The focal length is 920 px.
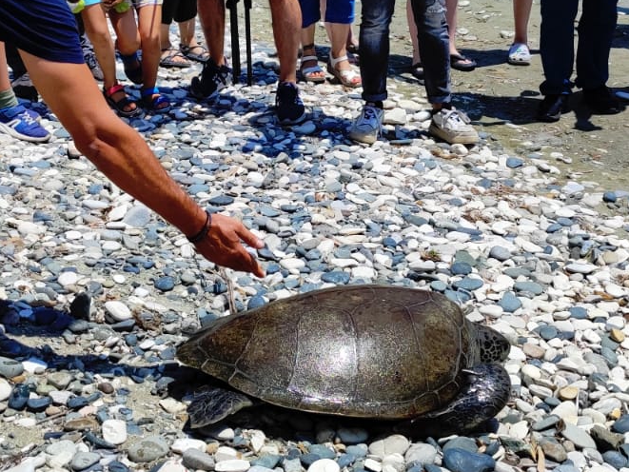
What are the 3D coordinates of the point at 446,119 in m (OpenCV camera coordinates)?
(0.91, -0.80, 6.27)

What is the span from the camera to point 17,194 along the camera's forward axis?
5.15 metres

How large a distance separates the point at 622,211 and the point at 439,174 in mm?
1113

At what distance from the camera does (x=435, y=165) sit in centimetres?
590

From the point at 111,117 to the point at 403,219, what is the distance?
244 centimetres

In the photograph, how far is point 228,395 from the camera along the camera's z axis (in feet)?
11.1

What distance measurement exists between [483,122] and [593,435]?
12.3 feet

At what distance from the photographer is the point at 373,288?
146 inches

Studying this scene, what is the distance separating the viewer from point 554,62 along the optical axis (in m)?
6.88

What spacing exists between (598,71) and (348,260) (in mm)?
3396

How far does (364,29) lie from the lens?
6106 millimetres

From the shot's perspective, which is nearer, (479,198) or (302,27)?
(479,198)

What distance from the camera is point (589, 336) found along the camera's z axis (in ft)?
13.5

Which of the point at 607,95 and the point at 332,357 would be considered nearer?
the point at 332,357

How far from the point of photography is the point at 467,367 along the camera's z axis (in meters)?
3.48

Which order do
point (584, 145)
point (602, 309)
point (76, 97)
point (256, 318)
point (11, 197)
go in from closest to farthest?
point (76, 97), point (256, 318), point (602, 309), point (11, 197), point (584, 145)

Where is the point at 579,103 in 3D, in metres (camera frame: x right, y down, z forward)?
(2.10, -1.06, 7.27)

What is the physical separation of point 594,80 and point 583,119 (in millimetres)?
338

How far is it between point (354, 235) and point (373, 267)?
36 cm

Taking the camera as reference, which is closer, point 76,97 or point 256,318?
point 76,97

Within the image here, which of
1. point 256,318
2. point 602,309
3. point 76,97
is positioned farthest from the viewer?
point 602,309

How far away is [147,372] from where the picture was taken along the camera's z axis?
3.72m

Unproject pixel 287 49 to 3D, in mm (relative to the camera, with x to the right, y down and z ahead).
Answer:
(-183, -1292, 6299)
